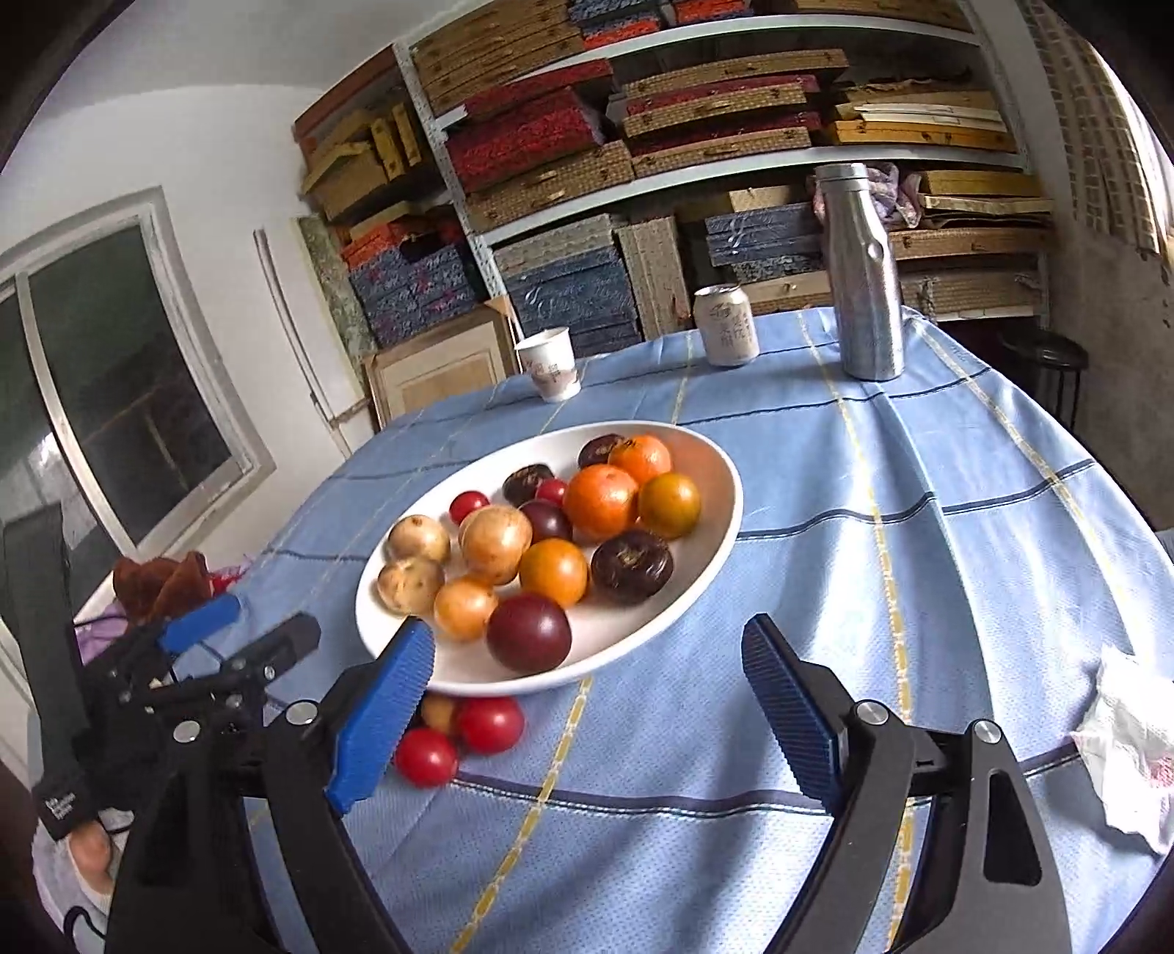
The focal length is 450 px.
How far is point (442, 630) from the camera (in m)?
0.257
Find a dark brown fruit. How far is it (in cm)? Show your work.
Location: (629, 564)
Endpoints: (594, 586), (668, 549)
Size in the image = sqrt((668 - 594)^2 + (586 - 549)^2) = 83 px
Physical size: about 4.3 cm
Depth = focal length * physical size / size in the image = 450 * 4.3 / 83 = 23.3 cm
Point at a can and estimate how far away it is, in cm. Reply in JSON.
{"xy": [723, 316], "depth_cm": 45.3}
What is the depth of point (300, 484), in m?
1.328
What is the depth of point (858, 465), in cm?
27.1
